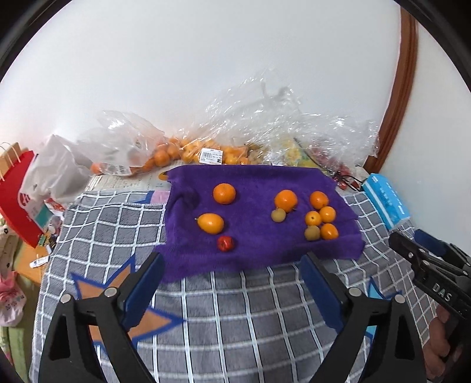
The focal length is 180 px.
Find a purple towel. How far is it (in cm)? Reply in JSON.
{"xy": [190, 252], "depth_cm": 23.4}
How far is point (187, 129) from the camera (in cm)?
40.6
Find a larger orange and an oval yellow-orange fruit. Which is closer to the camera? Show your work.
Larger orange: at (285, 200), depth ≈ 31.8 cm
Oval yellow-orange fruit: at (210, 222), depth ≈ 27.8 cm
Compare the depths: 27.8 < 31.8
Answer: oval yellow-orange fruit
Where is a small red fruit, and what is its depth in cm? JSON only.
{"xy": [224, 241], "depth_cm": 26.1}
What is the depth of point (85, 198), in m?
0.295
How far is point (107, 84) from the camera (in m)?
0.298
